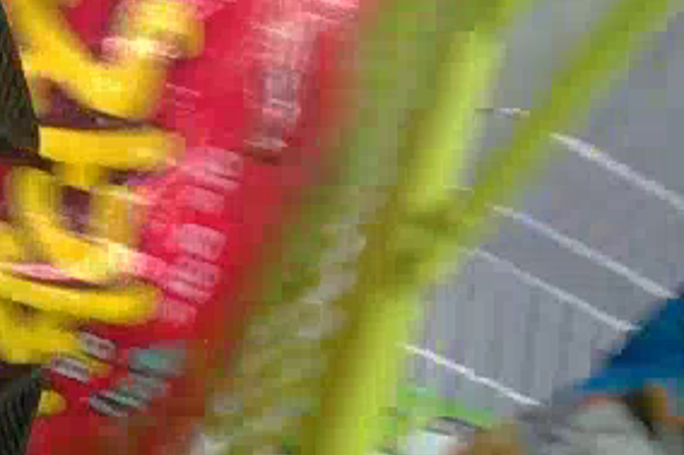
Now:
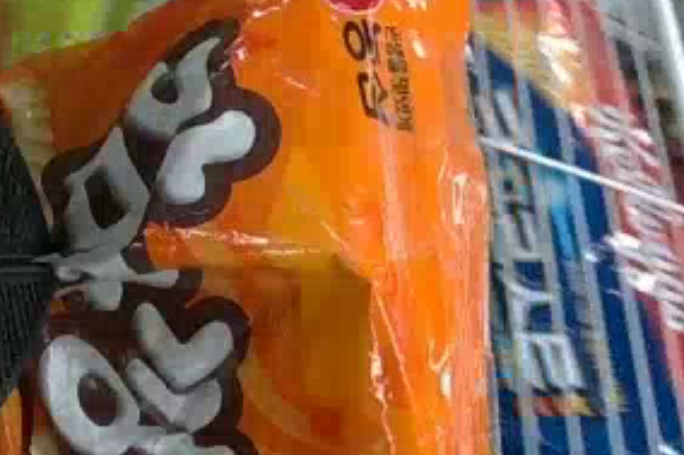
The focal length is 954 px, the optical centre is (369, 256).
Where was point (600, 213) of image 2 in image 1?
out of view
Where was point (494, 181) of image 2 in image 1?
out of view
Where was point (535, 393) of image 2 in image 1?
out of view
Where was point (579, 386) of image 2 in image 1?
out of view
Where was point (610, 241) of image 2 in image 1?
out of view
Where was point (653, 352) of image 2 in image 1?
out of view
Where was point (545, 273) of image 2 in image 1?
out of view
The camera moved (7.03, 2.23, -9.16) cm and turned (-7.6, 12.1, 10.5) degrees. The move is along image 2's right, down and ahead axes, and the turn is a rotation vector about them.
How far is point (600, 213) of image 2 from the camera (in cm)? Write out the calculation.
Same point in image 1: out of view, so can't triangulate
Depth ≈ 47.4 cm
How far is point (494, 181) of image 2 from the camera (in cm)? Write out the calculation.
Same point in image 1: out of view, so can't triangulate
Depth ≈ 48.0 cm
